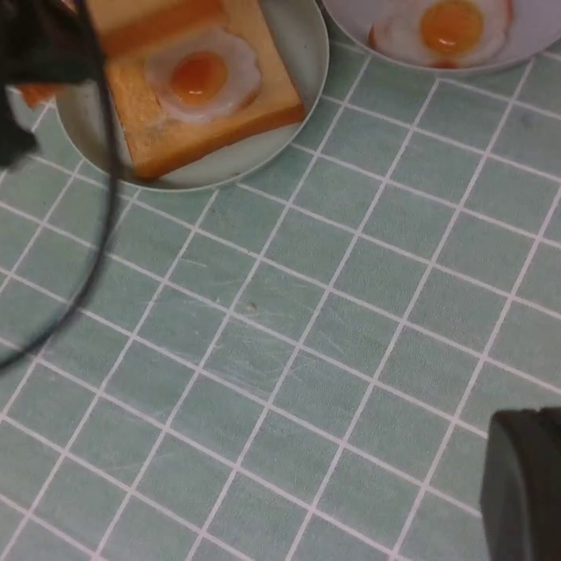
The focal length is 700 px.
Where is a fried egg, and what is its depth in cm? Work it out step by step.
Location: (200, 74)
Endpoints: (157, 96), (256, 58)
Size in the image = sqrt((256 - 157)**2 + (96 - 58)**2) = 106 px
Actual size ~ 6.9 cm
Distance from the camera = focal length * actual size / size in the image = 700 * 6.9 / 106 = 45.6 cm
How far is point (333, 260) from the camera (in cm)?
43.5
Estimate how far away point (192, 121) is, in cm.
45.6
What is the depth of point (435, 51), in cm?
45.9
